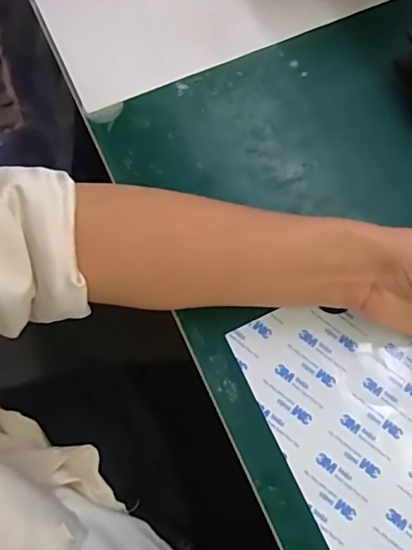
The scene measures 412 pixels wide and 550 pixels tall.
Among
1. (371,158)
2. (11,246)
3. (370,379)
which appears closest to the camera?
(11,246)

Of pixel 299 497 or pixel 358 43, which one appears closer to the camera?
pixel 299 497

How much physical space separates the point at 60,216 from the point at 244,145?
0.148 metres

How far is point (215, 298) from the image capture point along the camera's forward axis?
316 millimetres

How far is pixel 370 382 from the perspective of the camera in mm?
311

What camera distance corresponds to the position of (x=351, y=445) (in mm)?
300

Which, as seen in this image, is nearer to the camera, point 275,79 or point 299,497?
point 299,497

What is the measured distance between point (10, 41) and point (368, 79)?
619mm

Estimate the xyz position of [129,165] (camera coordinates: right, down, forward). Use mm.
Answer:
(-52, -80, 381)

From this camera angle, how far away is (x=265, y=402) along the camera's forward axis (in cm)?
31.5

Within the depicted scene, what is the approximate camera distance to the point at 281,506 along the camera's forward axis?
29.5 cm

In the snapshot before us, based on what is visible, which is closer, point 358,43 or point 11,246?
point 11,246

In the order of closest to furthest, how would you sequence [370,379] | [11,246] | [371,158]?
[11,246] < [370,379] < [371,158]

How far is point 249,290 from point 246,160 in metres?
0.116

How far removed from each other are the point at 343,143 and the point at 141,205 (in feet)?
0.554

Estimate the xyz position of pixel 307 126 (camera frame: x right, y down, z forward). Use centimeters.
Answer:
(8.0, -11.5, 38.1)

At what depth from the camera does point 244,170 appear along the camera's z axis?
0.372m

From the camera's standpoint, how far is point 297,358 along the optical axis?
0.322 m

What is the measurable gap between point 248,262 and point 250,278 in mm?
11

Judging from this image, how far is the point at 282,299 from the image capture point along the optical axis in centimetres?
30.5

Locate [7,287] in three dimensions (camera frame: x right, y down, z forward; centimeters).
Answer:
(-10.0, 0.6, 28.1)

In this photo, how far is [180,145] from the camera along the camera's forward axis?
38.3cm

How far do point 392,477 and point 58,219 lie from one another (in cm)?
24.6
